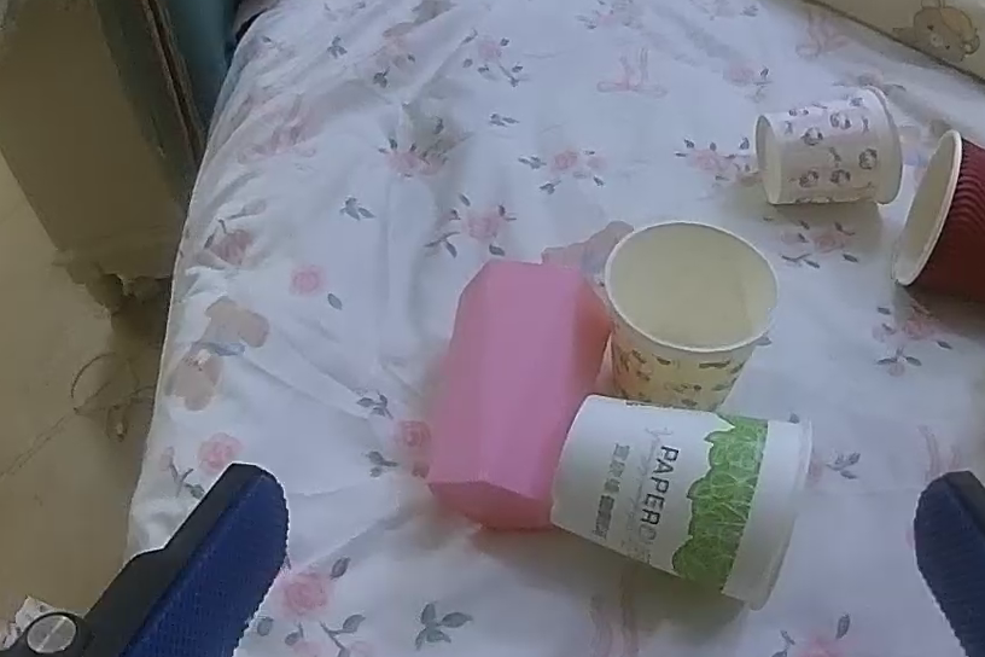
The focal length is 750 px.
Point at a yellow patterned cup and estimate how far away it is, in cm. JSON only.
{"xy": [688, 319], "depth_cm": 28.0}
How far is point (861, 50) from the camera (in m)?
0.55
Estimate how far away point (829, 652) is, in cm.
24.7
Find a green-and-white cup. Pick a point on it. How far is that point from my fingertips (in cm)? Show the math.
Where the fingertips would meet: pixel (597, 455), depth ≈ 13.1 cm
Green-and-white cup: pixel (682, 499), depth ≈ 23.4 cm
Ahead = object depth - fingertip depth = 23.4 - 13.1 = 10.3 cm
Right of the fingertips ≈ 2.8 cm
Down from the fingertips ≈ 4.3 cm
Total distance = √(ahead² + right² + down²) = √(10.3² + 2.8² + 4.3²) = 11.5 cm
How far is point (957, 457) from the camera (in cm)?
30.4
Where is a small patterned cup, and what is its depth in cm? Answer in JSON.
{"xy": [828, 147], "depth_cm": 39.2}
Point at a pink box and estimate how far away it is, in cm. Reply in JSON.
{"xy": [514, 406], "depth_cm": 26.7}
